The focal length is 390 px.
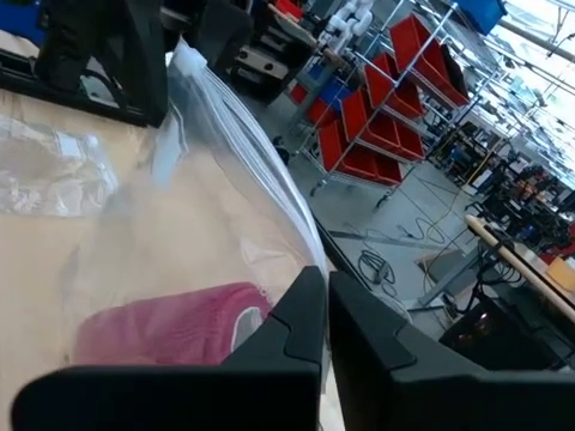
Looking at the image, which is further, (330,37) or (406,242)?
(406,242)

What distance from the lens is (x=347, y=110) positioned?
3.151 m

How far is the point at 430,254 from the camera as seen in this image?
3762 mm

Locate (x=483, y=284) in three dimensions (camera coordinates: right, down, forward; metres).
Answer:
(1.274, 0.448, 2.506)

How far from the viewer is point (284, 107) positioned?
12.801 ft

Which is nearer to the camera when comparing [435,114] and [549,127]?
[435,114]

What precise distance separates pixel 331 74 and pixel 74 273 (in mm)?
3263

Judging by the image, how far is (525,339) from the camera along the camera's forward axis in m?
2.173

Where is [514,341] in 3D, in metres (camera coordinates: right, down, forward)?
(1.306, 0.727, 2.207)

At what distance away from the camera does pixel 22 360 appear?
0.260 metres

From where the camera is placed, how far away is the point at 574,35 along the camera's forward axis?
12.401 feet

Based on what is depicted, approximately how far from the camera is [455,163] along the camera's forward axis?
14.808ft

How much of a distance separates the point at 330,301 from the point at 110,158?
476 millimetres

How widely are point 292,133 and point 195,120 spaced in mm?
3537

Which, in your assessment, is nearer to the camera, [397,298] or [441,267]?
[397,298]

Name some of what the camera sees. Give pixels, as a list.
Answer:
- roll [168, 329]

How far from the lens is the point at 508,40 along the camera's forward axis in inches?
163.10

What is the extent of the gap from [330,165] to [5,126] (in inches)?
113.57
